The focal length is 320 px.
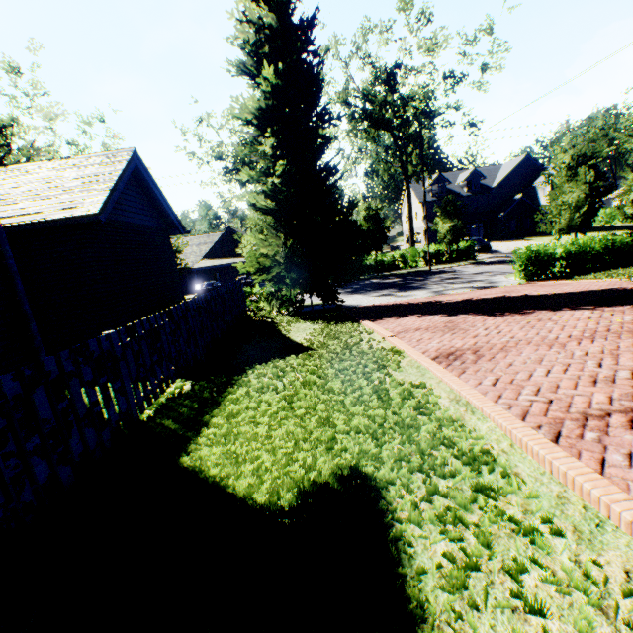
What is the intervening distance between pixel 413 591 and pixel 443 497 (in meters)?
0.84

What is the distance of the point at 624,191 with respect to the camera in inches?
1159

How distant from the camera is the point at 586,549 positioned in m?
1.99

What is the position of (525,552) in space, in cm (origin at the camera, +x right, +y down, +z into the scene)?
(133, 150, 201)

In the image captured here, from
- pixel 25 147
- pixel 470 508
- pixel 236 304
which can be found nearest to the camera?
pixel 470 508

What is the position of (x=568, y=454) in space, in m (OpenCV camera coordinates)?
(2.14, 1.17, 2.69)

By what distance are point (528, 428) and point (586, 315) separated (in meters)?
5.59

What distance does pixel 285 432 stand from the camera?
3.47 m

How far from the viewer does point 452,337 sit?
6.73 meters

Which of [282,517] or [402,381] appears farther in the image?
[402,381]

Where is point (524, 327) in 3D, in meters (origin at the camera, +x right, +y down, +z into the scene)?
(4.38, 0.24, 6.66)

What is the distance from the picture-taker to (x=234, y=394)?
5004 mm

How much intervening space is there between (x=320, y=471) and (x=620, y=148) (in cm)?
9780

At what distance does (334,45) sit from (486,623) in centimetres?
3467

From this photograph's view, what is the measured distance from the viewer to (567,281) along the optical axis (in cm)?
1418

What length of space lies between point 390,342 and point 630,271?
13.9 meters

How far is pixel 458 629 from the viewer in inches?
63.7

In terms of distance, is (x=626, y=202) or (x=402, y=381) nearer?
(x=402, y=381)

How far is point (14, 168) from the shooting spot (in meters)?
9.98

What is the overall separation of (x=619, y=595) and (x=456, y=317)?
7.66 metres

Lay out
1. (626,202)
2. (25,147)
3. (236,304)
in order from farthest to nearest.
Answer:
(626,202) > (25,147) > (236,304)

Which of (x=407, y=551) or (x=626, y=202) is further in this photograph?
(x=626, y=202)

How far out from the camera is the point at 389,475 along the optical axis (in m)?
2.69
